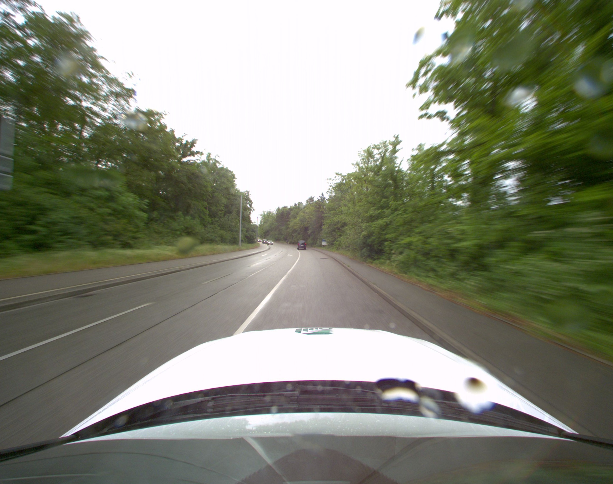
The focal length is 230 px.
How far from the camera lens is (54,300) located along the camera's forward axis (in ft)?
20.4

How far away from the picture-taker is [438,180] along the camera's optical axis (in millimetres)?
12813

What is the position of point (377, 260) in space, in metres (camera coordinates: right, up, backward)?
(4.04, -1.19, -13.86)

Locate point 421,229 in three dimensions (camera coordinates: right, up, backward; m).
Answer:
(4.98, 0.51, -10.32)

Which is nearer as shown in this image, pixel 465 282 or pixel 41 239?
pixel 465 282

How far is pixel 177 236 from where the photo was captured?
74.5 feet

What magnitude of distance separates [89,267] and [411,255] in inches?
557

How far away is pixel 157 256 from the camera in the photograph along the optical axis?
50.7 feet

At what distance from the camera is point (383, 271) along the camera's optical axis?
10520 millimetres

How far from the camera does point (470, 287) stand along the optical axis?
5.54m

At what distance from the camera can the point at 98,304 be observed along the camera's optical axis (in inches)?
227

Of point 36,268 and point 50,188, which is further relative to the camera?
point 50,188

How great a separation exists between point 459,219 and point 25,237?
647 inches

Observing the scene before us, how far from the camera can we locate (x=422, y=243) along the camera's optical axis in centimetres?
1014

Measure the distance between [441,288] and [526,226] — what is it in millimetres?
2391

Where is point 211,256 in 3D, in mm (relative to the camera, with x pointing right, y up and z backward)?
(-9160, -1444, -21120)

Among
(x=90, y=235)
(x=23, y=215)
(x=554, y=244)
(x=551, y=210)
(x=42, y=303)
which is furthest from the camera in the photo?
(x=90, y=235)

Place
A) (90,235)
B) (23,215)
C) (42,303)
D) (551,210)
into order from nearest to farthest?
(551,210), (42,303), (23,215), (90,235)

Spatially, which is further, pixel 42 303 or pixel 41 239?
pixel 41 239

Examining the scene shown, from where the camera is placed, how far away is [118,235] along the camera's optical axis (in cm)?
1498

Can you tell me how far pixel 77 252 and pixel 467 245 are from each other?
626 inches

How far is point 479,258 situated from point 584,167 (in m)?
3.32

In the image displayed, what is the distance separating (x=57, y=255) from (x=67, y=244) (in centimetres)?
239
